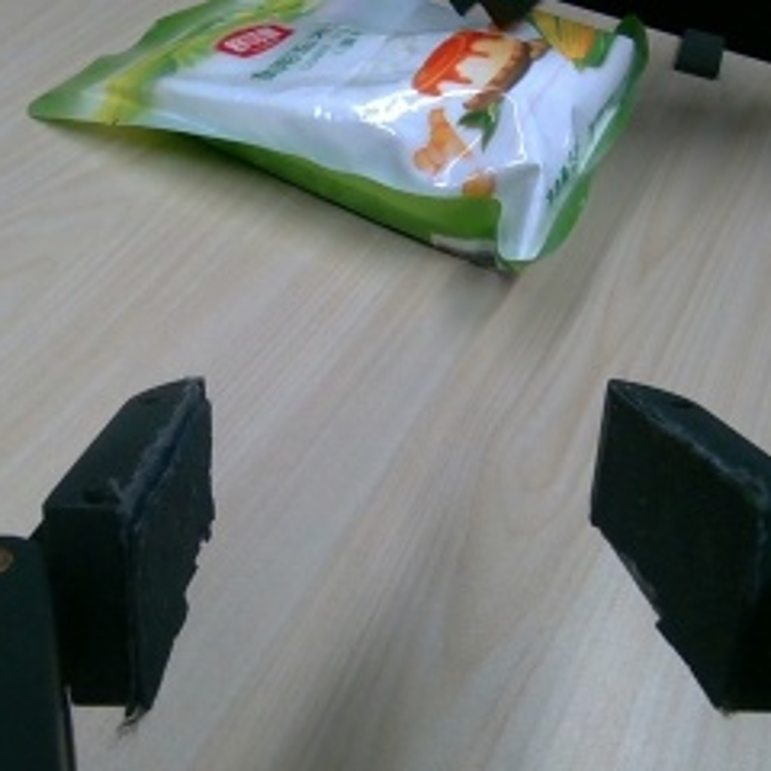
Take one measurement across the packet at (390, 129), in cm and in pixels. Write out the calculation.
Actual size ≈ 21.5 cm
Edges: (37, 102), (607, 146)
Size in the image = sqrt((607 - 37)^2 + (146 - 102)^2) = 572 px
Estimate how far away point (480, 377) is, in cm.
20.3
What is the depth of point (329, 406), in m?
0.19
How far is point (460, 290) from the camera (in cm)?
22.6
